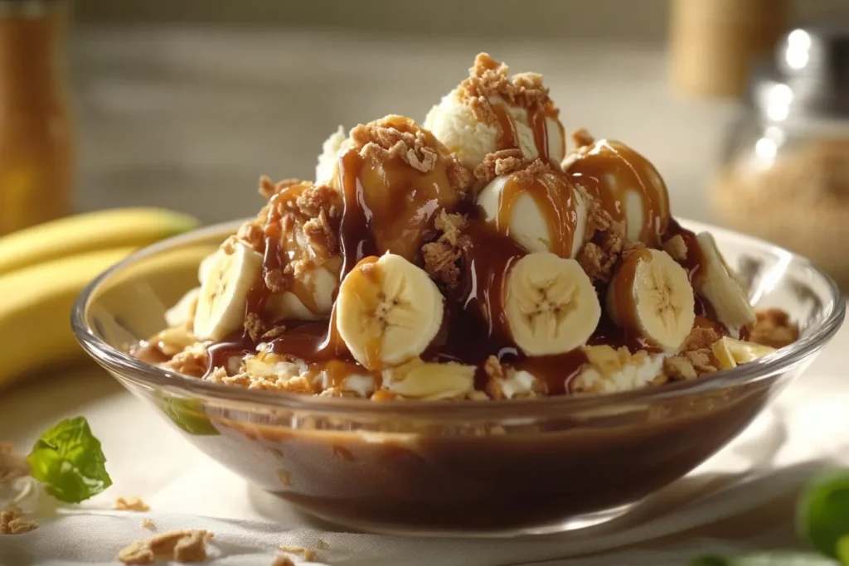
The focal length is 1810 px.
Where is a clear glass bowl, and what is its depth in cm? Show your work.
Position in the image: (453, 435)
Endpoints: (84, 346), (749, 418)
Apparent span = √((749 - 84)² + (418 - 346)²) = 669 px
Real span ≈ 18.8 cm
Depth = focal length × real span / apparent span = 1810 × 18.8 / 669 = 50.9 cm
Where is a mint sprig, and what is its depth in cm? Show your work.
Position in the image: (70, 461)
Endpoints: (51, 428), (89, 497)
Apparent span = √((89 - 51)² + (497 - 428)²) = 79 px
Real span ≈ 2.4 cm
Depth = focal length × real span / apparent span = 1810 × 2.4 / 79 = 55.0 cm
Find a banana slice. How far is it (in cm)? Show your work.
Position in the image: (387, 312)
Endpoints: (375, 370), (399, 255)
Apparent span = √((399 - 375)² + (370 - 255)²) = 117 px
Real span ≈ 3.3 cm
Depth = focal length × real span / apparent span = 1810 × 3.3 / 117 = 51.1 cm
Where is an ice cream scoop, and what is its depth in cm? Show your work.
Position in the image: (394, 188)
Endpoints: (343, 273), (421, 129)
Apparent span = √((421 - 343)² + (273 - 129)²) = 164 px
Real span ≈ 4.8 cm
Depth = focal length × real span / apparent span = 1810 × 4.8 / 164 = 53.0 cm
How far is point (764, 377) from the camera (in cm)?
50.4
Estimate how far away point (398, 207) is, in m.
0.523
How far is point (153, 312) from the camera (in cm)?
63.3
